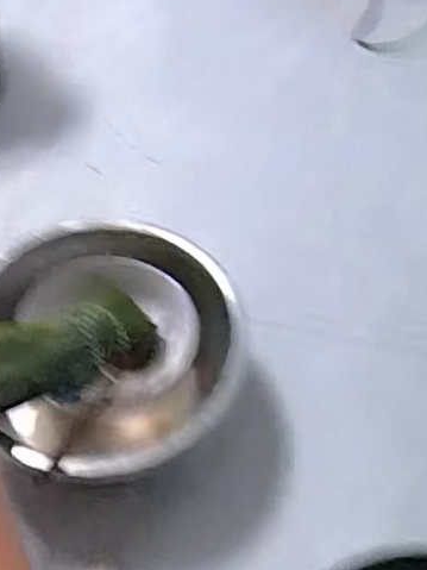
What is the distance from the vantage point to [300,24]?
156.8 centimetres

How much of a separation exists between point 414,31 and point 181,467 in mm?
906

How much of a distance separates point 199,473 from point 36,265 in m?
0.262

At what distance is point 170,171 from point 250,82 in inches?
39.05

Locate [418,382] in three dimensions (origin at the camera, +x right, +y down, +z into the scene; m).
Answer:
(0.230, 0.108, 0.837)

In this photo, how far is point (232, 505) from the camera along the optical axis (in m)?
0.647

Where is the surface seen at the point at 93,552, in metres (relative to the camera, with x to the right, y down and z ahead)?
(-0.103, 0.224, 0.609)

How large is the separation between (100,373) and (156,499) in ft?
0.391

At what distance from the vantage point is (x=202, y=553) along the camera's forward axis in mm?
631

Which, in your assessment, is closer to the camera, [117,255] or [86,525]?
[86,525]

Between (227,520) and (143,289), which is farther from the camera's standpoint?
(143,289)

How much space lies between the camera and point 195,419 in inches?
22.88

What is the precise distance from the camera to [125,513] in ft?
2.050

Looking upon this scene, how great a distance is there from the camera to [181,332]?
0.729m

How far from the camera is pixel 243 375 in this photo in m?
0.682

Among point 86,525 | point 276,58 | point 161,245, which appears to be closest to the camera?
point 86,525

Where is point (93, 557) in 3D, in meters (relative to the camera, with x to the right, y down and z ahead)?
(-0.103, 0.227, 0.608)

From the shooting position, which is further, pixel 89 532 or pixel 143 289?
pixel 143 289

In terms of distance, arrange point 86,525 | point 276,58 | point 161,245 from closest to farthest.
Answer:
point 86,525 → point 161,245 → point 276,58

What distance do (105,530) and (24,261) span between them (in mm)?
271

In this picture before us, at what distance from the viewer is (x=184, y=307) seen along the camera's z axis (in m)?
0.725

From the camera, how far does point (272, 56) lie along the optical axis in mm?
1786

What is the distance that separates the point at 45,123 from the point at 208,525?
2.022 ft
